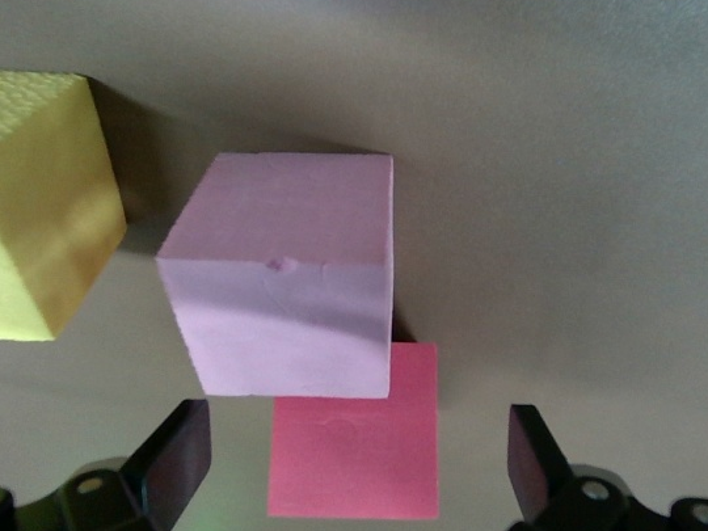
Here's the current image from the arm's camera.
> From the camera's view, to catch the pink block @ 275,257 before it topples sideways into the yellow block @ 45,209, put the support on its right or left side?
left
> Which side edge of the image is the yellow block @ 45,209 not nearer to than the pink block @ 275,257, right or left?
right
